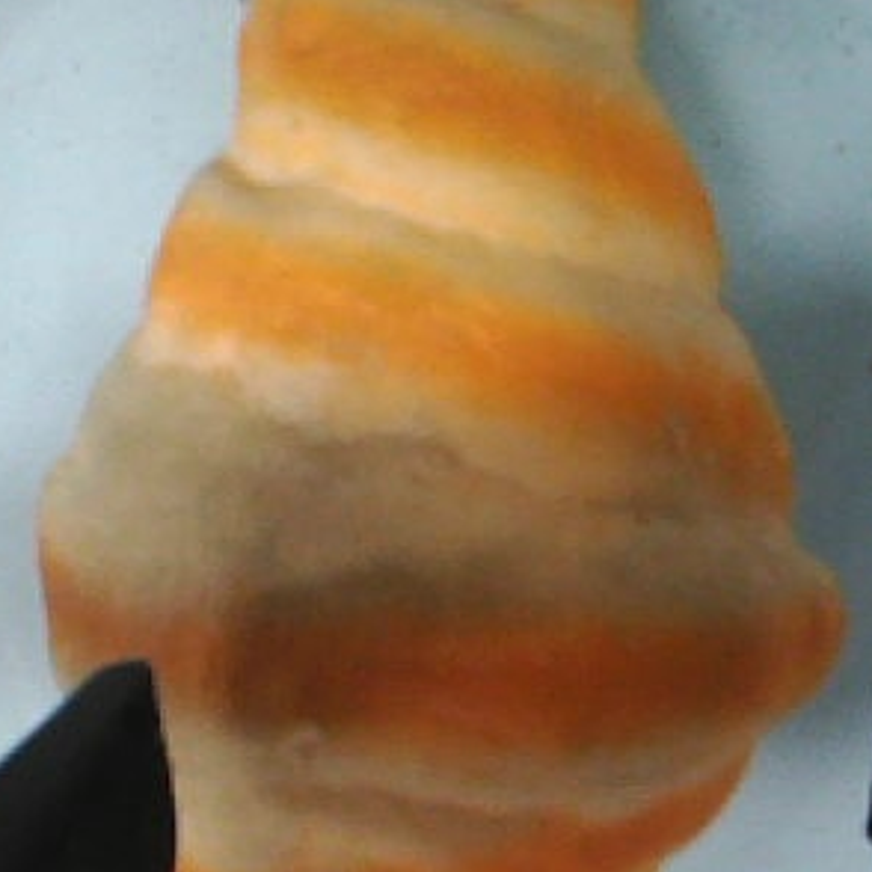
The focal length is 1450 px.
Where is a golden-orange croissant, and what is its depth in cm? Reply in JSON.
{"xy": [422, 487], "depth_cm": 13.3}
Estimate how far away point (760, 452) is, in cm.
15.2
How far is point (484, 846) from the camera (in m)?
0.14
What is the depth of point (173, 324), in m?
0.14
